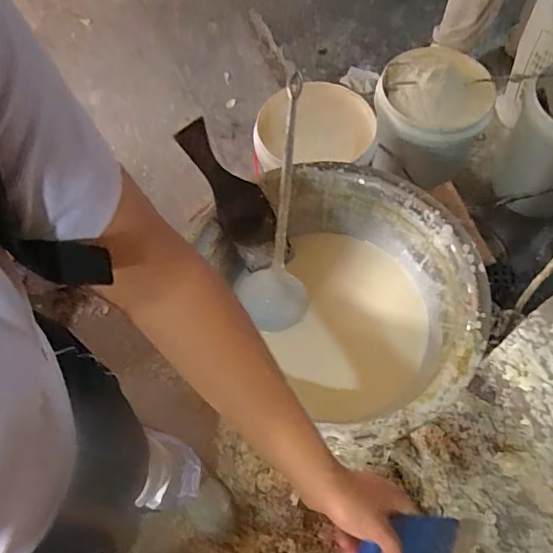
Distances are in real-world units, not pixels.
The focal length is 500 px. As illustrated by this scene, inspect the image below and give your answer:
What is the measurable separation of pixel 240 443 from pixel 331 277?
61.0 cm

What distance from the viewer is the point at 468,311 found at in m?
0.666

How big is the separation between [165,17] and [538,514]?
202.4 cm

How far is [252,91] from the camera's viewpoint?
5.779ft

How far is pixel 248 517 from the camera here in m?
1.113

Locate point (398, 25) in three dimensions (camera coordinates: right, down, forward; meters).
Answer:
(0.438, -0.887, 1.822)

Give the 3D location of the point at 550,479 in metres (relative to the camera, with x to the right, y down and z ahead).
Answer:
(0.316, 0.235, 0.548)

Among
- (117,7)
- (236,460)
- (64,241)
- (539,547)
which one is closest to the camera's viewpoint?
(64,241)

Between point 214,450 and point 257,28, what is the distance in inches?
60.64

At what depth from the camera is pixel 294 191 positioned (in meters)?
0.808

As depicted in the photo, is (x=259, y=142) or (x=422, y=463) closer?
(x=422, y=463)

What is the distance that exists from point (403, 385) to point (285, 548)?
0.565 metres

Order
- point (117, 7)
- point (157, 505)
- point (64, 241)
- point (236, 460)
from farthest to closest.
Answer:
point (117, 7) > point (236, 460) > point (157, 505) > point (64, 241)

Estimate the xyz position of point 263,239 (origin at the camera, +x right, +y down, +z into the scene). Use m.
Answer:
(-0.019, -0.056, 0.780)

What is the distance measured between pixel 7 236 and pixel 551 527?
25.92 inches

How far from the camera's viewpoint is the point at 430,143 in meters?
1.264

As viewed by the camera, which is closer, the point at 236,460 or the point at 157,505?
the point at 157,505

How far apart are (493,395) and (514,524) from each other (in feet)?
0.721

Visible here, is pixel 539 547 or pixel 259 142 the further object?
pixel 259 142

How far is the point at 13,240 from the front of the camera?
25.9cm

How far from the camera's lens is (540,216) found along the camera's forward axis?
4.676 ft

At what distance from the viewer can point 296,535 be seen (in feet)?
3.445

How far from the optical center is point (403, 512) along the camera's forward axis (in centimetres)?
44.7
